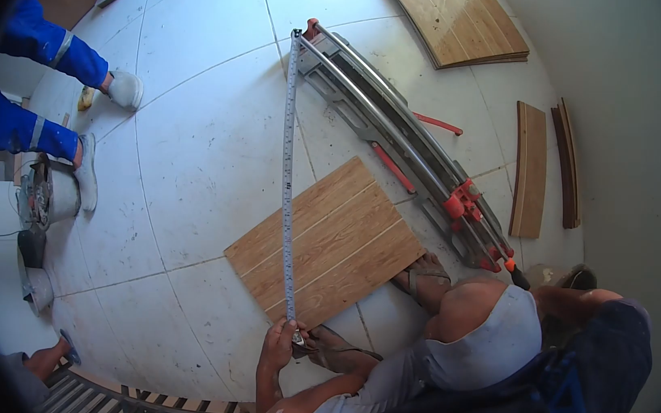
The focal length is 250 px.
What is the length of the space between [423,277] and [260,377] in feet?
1.383

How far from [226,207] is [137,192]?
34.6 centimetres

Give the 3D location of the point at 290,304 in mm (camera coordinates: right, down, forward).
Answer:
(-87, 207, 493)

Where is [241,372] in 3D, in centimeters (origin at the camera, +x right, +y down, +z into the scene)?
(-28.9, 52.2, 62.1)

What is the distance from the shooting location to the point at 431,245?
23.04 inches

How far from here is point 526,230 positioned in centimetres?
56.0

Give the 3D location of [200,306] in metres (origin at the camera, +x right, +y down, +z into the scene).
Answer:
(-0.381, 0.292, 0.610)

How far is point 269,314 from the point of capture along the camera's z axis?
1.865 feet

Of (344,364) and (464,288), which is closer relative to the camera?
(464,288)

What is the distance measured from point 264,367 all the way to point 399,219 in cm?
43.8

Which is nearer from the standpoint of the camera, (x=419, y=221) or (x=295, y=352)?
(x=295, y=352)

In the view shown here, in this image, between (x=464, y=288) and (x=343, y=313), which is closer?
(x=464, y=288)

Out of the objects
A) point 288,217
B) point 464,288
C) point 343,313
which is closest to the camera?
point 464,288

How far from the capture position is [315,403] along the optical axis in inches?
10.17

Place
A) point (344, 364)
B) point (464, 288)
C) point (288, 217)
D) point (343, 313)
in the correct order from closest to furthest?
point (464, 288), point (288, 217), point (344, 364), point (343, 313)

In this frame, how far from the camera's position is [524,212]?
0.555 m

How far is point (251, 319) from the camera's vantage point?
60.1cm

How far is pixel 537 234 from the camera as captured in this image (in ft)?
1.859

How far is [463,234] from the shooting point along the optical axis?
549mm

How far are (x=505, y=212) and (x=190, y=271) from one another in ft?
2.945

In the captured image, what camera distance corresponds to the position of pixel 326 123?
1.880ft

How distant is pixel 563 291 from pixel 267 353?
617mm

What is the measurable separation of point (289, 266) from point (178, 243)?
1.225ft
